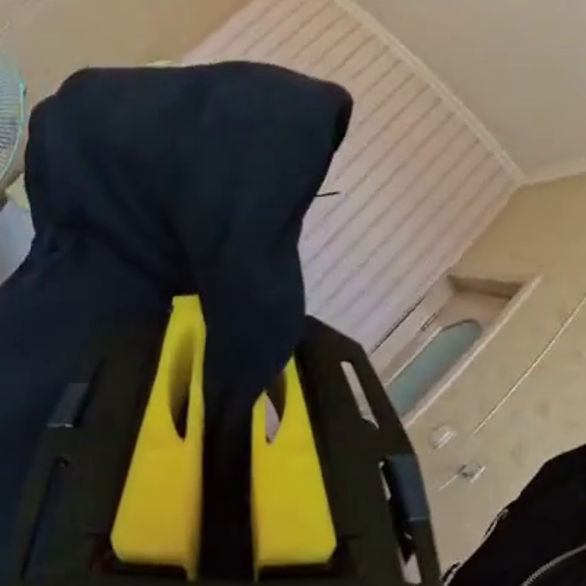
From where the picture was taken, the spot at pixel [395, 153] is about 316 cm away.
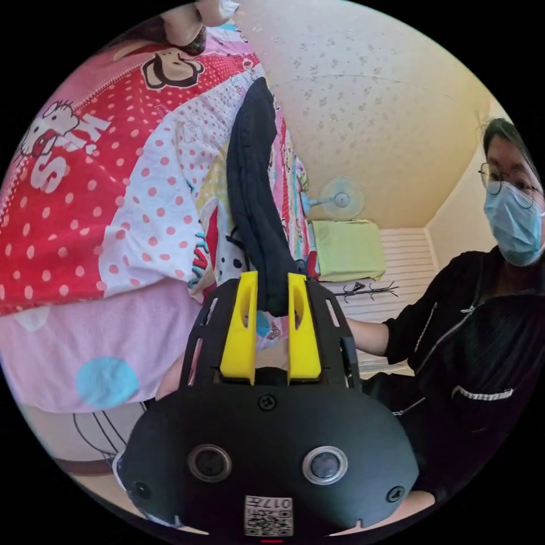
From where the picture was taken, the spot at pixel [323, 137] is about 132 cm away.
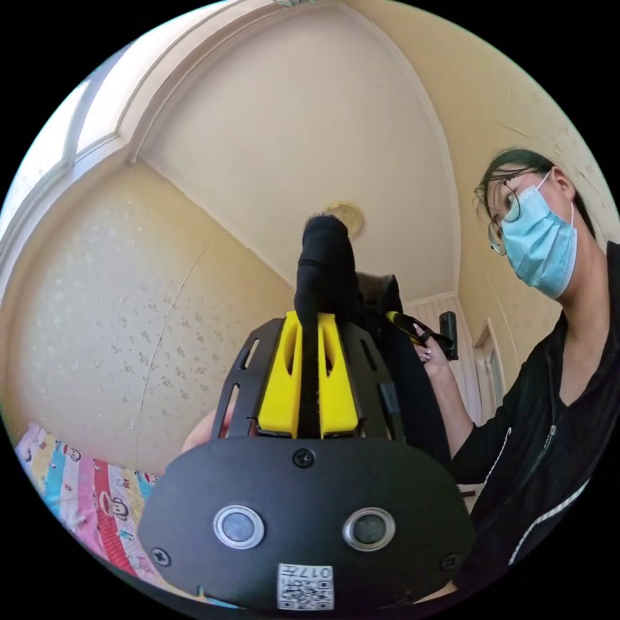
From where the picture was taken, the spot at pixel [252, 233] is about 202 cm away.
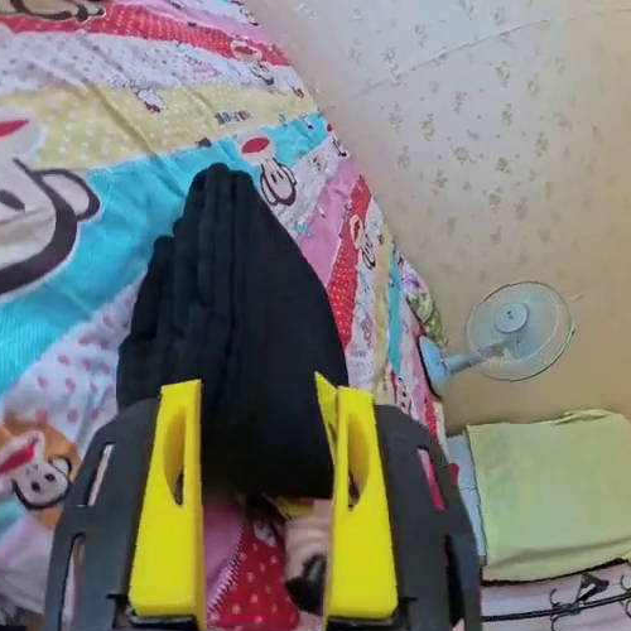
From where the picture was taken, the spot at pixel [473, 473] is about 228 cm away.
